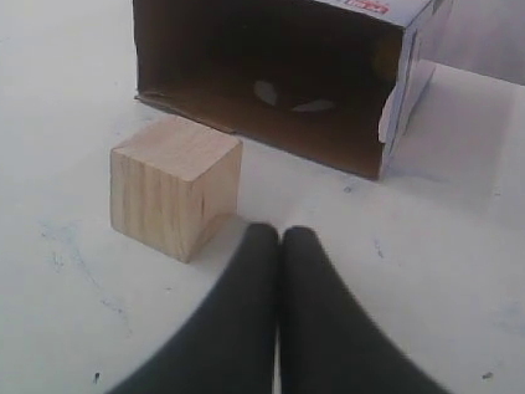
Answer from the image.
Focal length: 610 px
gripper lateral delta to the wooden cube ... Left: 0.058 metres
